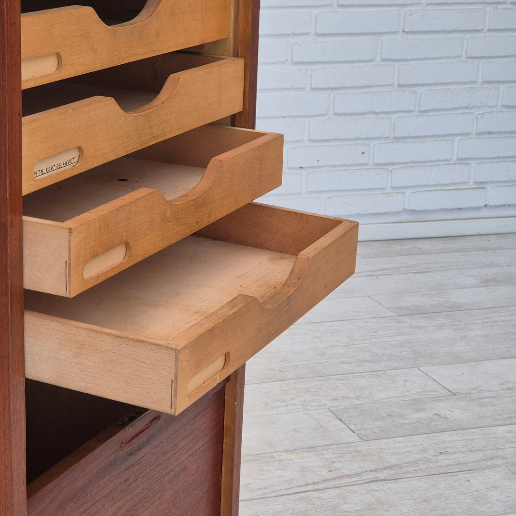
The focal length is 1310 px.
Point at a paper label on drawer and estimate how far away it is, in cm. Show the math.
Position in the image: (56, 163)
Opposite edges: (34, 173), (81, 152)
Apparent size = √((81 - 34)² + (173 - 152)²) = 51 px
Actual size ≈ 6.0 cm
Distance from the camera = focal length · actual size / apparent size = 1310 · 6.0 / 51 = 154.1 cm
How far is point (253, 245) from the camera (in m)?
2.00
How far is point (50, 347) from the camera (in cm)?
149.2
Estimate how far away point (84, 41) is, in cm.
155.2
